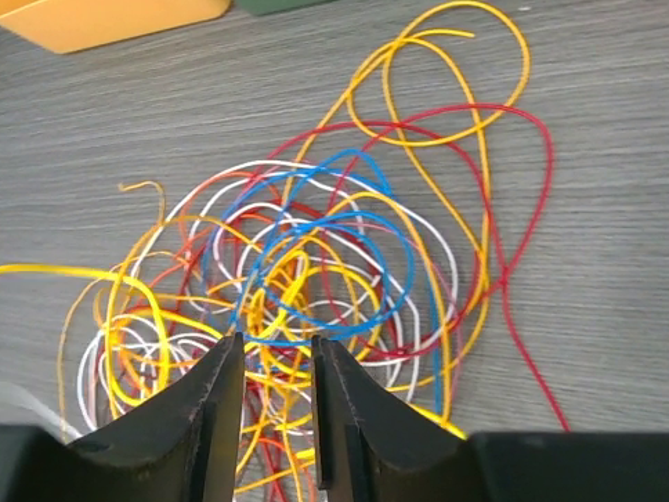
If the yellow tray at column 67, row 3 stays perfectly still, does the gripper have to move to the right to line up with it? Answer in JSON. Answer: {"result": false}
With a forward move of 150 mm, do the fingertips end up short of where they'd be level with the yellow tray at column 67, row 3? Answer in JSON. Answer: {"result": true}
